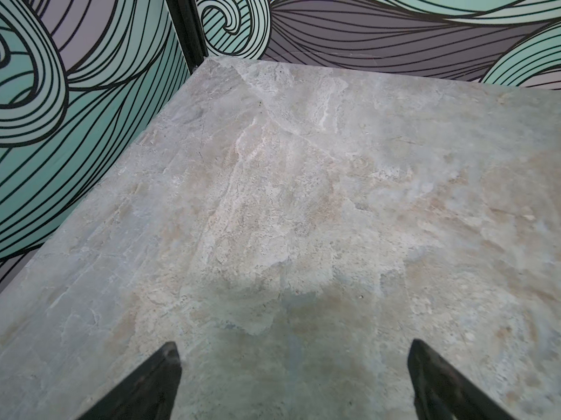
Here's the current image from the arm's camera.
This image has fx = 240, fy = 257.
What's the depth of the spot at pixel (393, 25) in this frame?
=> ~32.4 centimetres
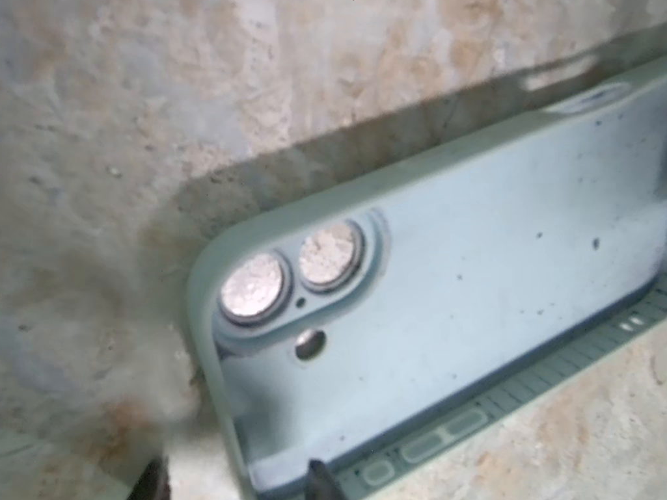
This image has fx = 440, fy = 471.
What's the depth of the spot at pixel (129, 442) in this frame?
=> ~8.4 centimetres
